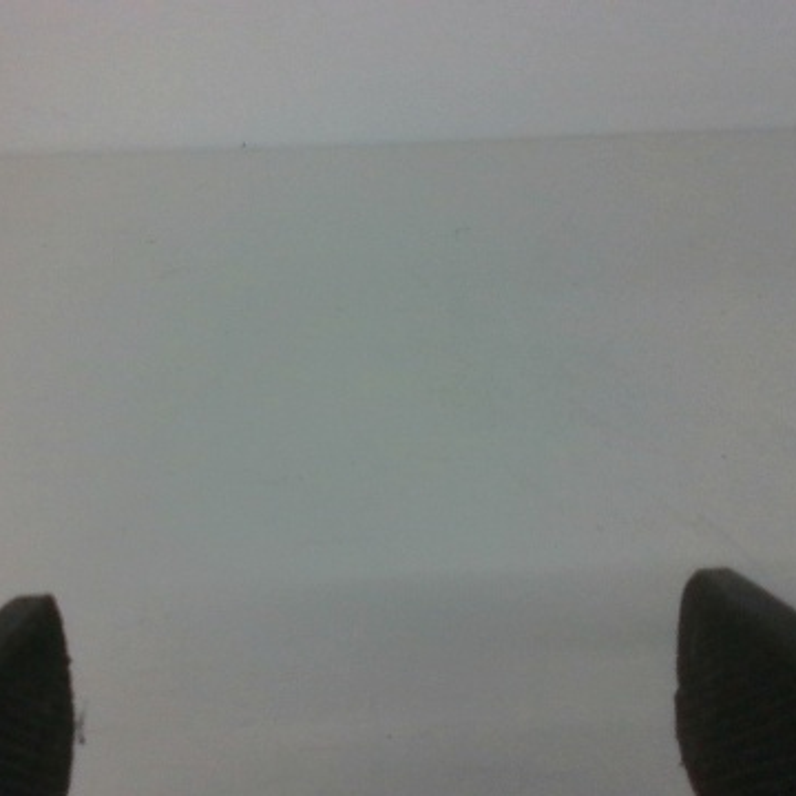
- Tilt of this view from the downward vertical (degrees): 56°
